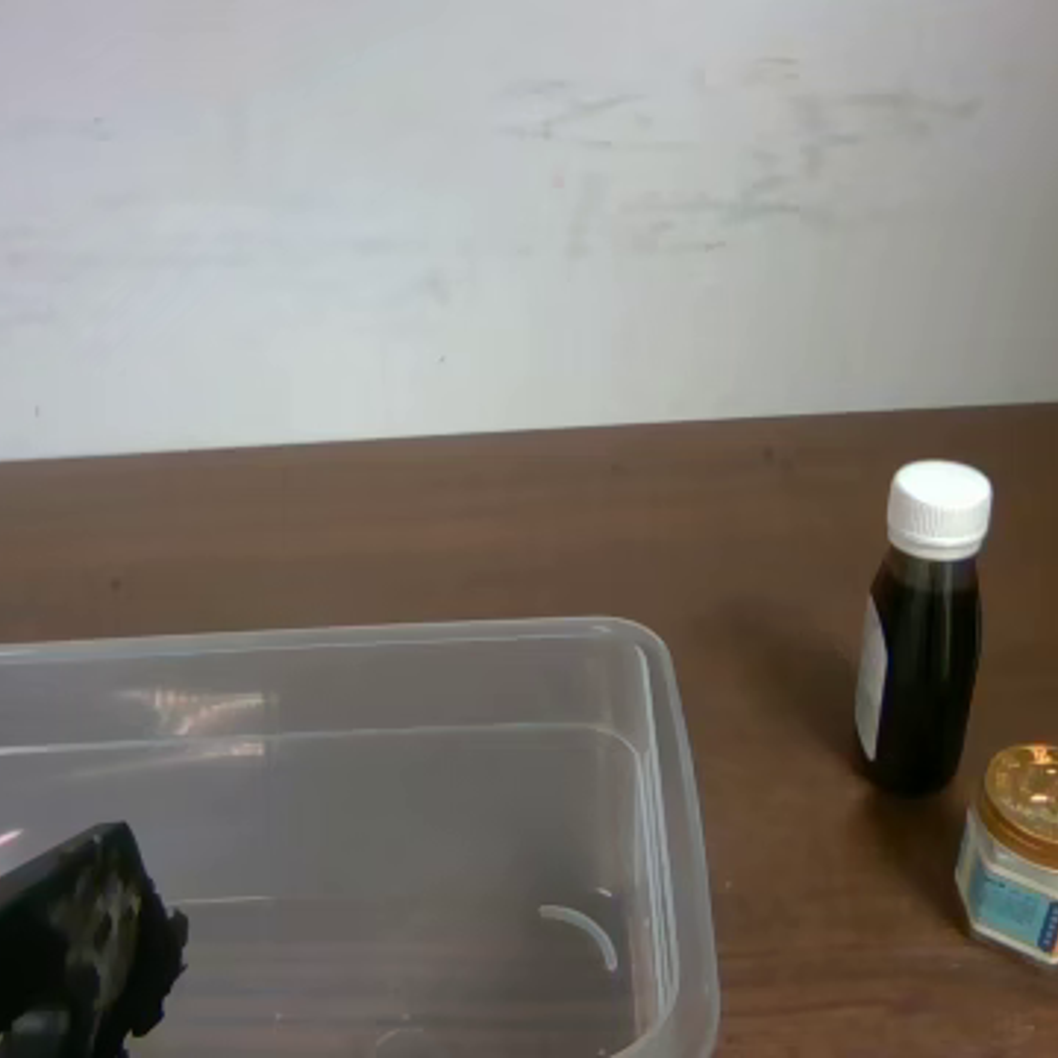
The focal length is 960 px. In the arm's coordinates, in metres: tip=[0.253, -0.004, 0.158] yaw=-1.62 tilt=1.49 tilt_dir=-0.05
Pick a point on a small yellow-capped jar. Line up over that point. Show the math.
Small yellow-capped jar: at (1044, 827)
Spot straight below the gripper: below the image
Gap right in the image ≈ 0.113 m
Gap up in the image ≈ 0.119 m
Image right, in the arm's axes = (cos(yaw), sin(yaw)) = (cos(-1.62), sin(-1.62)) = (-0.049, -0.999)
Image up, in the arm's axes = (-sin(yaw), cos(yaw)) = (0.999, -0.049)
Move = gap right × image right + gap up × image up = 0.113 × (-0.049, -0.999) + 0.119 × (0.999, -0.049) = (0.113, -0.119) m
New position = tip + move = (0.253, -0.004) + (0.113, -0.119) = (0.366, -0.123) m
Distance to move = √(0.113² + (-0.119)²) = 0.164 m
Lined up already (within 0.02 m)? 0.164 ≥ 0.02, so no
